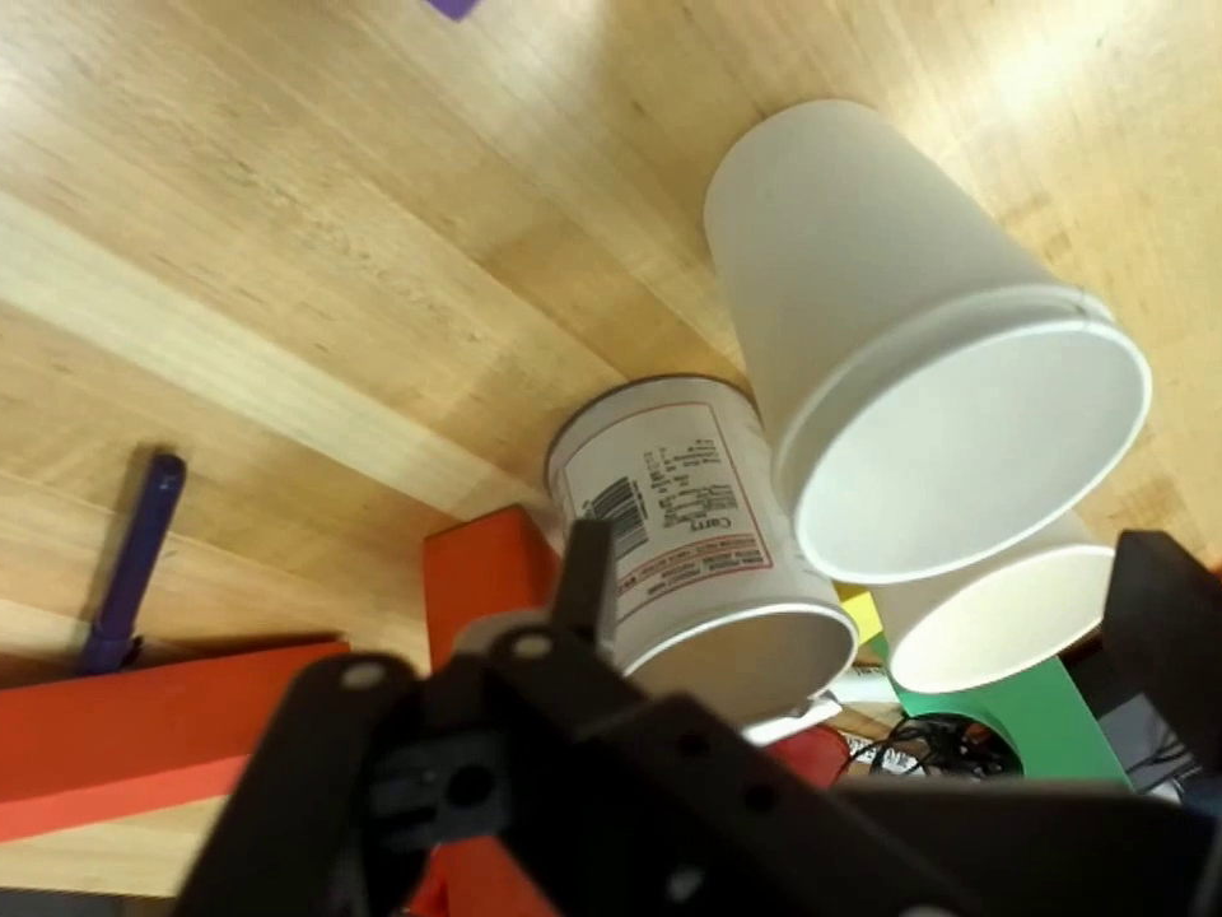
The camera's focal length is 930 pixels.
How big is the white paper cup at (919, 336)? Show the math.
Physical size ≈ 11.6 cm
Endpoints: (812, 103), (1013, 541)
Size in the image = √((1013 - 812)² + (541 - 103)²) = 482 px
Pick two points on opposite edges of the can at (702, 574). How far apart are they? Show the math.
Physical size ≈ 11.1 cm
Endpoints: (617, 388), (768, 717)
Size in the image = √((768 - 617)² + (717 - 388)²) = 362 px
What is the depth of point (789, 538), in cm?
25.9
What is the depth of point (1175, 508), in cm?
46.4
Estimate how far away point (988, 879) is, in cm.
8.1
